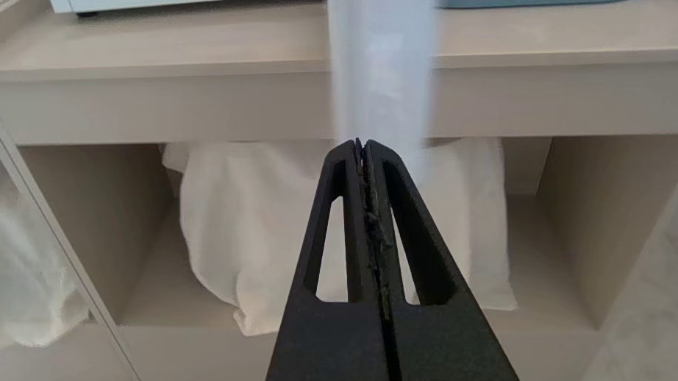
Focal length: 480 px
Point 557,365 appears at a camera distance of 86 centimetres.
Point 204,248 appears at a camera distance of 78 centimetres.
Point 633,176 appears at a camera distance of 68 centimetres.
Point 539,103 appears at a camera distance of 51 centimetres.
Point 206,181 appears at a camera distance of 72 centimetres.
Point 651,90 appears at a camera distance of 51 centimetres.
